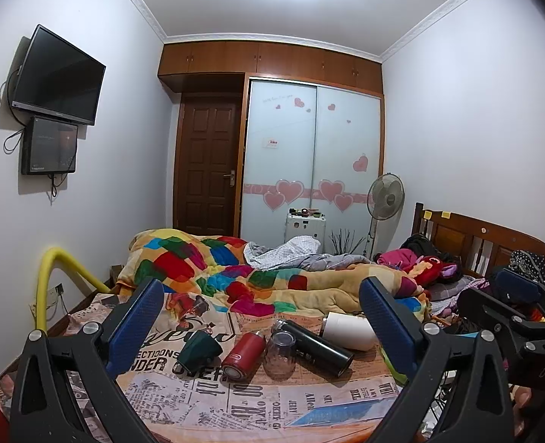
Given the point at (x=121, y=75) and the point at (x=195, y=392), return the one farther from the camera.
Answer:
point at (x=121, y=75)
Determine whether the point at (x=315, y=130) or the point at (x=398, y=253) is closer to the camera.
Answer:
point at (x=398, y=253)
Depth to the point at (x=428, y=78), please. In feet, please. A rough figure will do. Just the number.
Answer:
4
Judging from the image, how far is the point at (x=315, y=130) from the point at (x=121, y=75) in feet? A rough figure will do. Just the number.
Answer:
6
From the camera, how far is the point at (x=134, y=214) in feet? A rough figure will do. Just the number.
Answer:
7
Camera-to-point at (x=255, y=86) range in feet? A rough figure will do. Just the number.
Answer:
7
